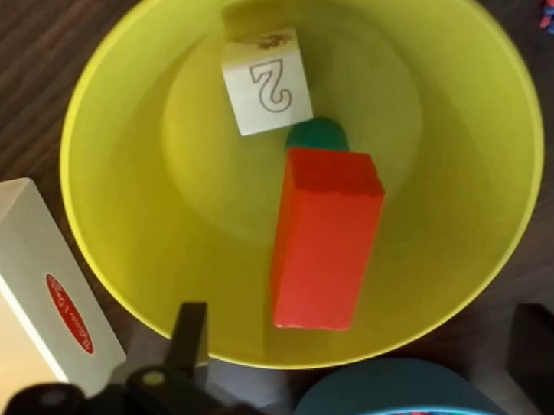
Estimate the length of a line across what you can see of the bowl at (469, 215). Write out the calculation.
True size ≈ 17.2 cm
Opposite edges: (60, 177), (541, 177)
Apparent size = 541 − 60 = 481 px
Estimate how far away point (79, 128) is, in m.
0.194
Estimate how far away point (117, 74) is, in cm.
19.2
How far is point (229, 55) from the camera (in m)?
0.219
